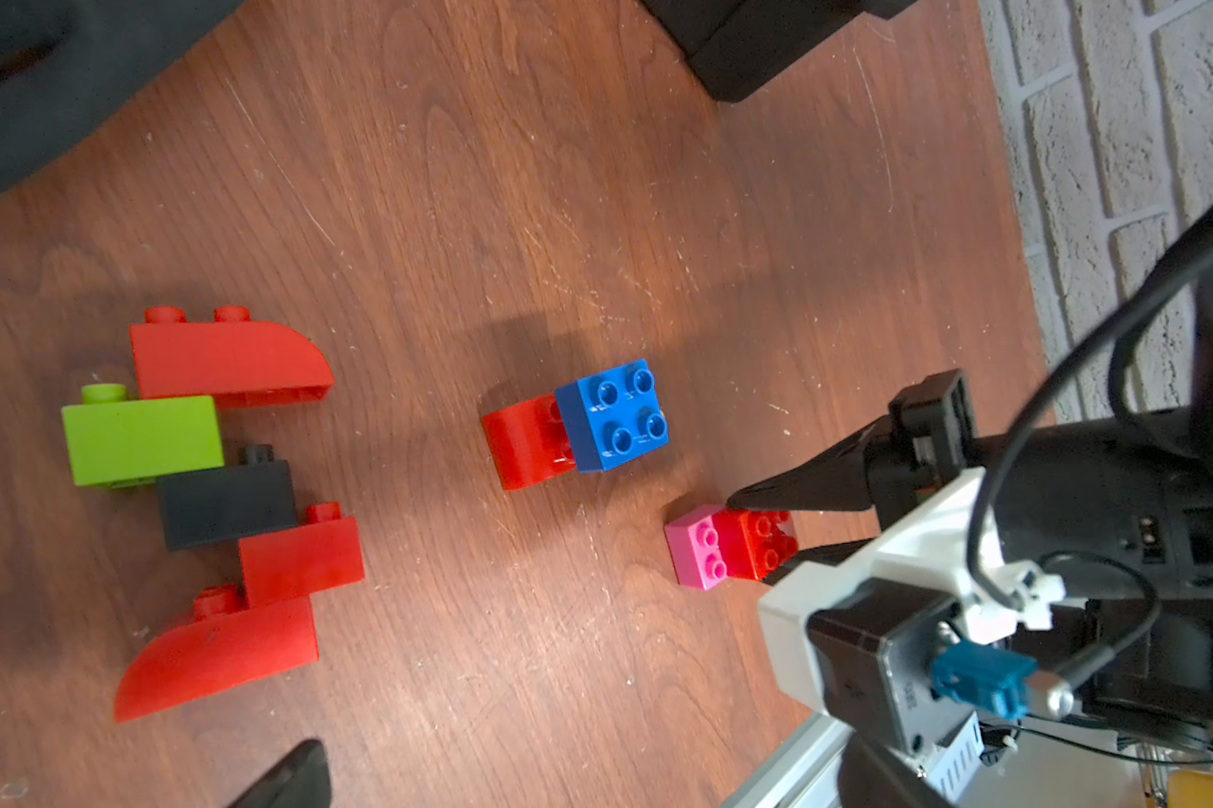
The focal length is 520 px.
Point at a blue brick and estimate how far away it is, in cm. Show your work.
Pixel: (609, 404)
Endpoints: (566, 433), (659, 404)
Size in pixels = sqrt((659 - 566)**2 + (433 - 404)**2) = 97 px
True size ~ 3.6 cm
Depth = focal length * true size / size in pixels = 520 * 3.6 / 97 = 19.3 cm
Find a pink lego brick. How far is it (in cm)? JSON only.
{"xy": [690, 532], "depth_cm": 25.6}
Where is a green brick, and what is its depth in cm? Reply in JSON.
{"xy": [131, 439], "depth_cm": 13.5}
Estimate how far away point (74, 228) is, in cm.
15.6
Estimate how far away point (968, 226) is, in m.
0.482
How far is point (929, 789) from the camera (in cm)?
7.7
